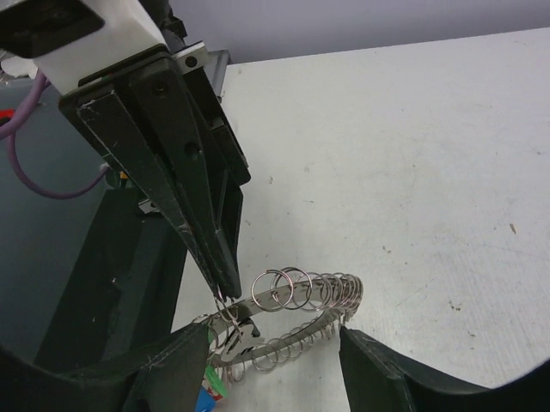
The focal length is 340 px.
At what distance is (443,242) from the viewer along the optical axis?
13.10 inches

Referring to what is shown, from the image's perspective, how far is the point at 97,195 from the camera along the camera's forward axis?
0.440 m

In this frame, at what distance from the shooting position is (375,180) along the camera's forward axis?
1.306 ft

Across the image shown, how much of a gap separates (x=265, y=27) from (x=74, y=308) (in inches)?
21.42

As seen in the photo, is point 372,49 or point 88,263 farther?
point 372,49

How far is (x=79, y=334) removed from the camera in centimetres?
32.9

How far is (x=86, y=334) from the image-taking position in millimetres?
328

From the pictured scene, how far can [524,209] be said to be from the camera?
0.340 meters

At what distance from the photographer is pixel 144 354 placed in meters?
0.089

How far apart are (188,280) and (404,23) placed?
567 mm

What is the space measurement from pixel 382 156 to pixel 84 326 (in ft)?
1.251

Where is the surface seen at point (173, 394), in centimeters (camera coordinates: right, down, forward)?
(-2.7, 5.2, 9.1)

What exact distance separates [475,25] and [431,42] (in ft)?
0.312

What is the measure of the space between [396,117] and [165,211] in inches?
15.45

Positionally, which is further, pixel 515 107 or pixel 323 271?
pixel 515 107

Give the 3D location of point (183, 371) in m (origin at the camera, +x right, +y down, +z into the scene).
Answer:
(-0.027, 0.049, 0.099)

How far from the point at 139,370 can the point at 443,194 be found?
368mm

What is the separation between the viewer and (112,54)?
0.149 m

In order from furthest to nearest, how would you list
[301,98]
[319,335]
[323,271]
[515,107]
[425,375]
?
1. [301,98]
2. [515,107]
3. [323,271]
4. [319,335]
5. [425,375]

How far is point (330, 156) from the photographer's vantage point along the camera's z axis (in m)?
0.436

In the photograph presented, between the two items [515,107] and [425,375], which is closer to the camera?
[425,375]

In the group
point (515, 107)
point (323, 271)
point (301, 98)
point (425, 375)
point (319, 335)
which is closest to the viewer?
point (425, 375)

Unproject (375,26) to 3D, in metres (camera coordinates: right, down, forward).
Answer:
(0.184, -0.320, 0.601)
